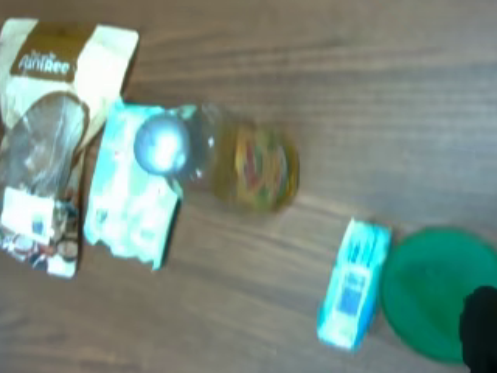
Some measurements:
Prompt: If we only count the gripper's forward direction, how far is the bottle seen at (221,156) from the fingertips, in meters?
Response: The bottle seen at (221,156): 0.167 m.

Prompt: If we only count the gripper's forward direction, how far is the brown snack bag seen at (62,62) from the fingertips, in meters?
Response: The brown snack bag seen at (62,62): 0.363 m.

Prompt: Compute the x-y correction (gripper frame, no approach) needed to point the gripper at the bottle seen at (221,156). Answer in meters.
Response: It's 0.002 m left and 0.056 m down.

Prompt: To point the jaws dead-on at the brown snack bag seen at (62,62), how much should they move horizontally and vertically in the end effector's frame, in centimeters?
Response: It's 14.6 cm left and 6.6 cm down.

